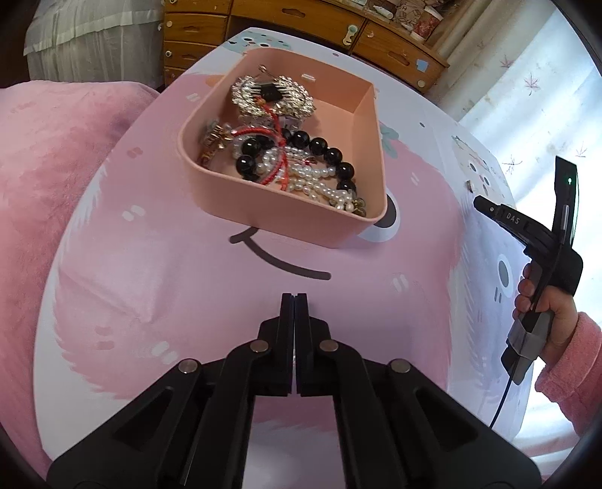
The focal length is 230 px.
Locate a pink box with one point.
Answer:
[290,225]

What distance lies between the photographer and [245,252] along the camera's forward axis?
0.144 m

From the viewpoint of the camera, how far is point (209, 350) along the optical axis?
115mm

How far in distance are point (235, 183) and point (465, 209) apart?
28.7 cm

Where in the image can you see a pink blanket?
[48,157]

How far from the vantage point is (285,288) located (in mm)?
143

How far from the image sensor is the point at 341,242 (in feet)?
0.503

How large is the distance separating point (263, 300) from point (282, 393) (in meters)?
0.075

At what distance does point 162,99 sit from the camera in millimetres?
174

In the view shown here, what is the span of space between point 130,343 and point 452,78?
101.9 cm

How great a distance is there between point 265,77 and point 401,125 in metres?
0.196

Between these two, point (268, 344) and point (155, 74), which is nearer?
point (268, 344)

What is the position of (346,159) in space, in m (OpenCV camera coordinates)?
(0.047, -0.071, 0.202)

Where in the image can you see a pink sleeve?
[573, 374]

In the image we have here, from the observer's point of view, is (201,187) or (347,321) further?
(347,321)

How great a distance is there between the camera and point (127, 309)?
10.8 cm

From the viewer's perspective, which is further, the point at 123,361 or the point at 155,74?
the point at 155,74

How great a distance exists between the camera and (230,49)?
9.47 inches

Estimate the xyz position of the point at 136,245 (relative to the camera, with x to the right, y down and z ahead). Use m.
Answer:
(-0.103, 0.006, 0.123)

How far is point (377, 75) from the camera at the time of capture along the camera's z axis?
333 millimetres
